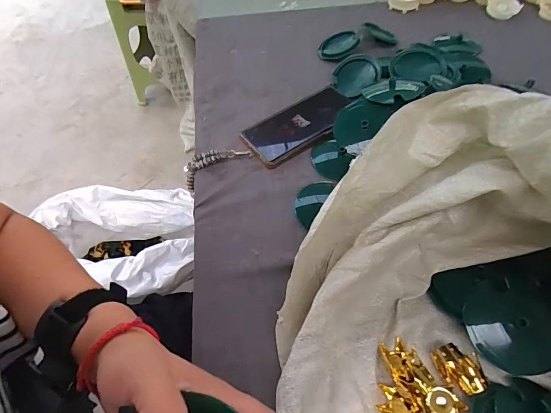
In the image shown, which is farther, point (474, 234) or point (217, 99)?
point (217, 99)

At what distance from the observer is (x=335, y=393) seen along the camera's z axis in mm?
263

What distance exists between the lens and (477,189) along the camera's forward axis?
0.247m

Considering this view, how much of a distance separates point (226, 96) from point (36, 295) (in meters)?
0.353

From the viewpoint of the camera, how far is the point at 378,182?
0.967ft

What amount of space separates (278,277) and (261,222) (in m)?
0.071

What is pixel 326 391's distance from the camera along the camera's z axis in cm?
26.5

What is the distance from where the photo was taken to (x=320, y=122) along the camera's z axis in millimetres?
436

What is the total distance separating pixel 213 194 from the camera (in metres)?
0.390

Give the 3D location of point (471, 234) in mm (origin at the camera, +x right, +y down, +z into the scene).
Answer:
(188, 27, 313)

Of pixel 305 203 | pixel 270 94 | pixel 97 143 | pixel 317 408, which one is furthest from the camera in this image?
pixel 97 143

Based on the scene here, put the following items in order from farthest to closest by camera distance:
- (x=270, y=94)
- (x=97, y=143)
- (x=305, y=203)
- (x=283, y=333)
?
(x=97, y=143) → (x=270, y=94) → (x=305, y=203) → (x=283, y=333)

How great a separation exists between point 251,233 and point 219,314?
9.2cm

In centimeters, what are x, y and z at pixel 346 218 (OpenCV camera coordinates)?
(7.1, 1.2, 32.7)

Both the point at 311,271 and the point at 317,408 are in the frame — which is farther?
the point at 311,271

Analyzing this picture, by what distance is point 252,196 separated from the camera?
15.19 inches

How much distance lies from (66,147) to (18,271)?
1.575 meters

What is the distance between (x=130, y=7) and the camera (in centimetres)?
135.5

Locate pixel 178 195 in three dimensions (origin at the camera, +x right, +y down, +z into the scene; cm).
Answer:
(-17.7, -2.1, 59.4)

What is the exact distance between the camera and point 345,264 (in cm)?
28.0

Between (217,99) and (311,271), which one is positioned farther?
(217,99)

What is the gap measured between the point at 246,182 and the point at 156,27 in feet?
3.561

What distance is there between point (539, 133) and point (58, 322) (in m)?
0.355
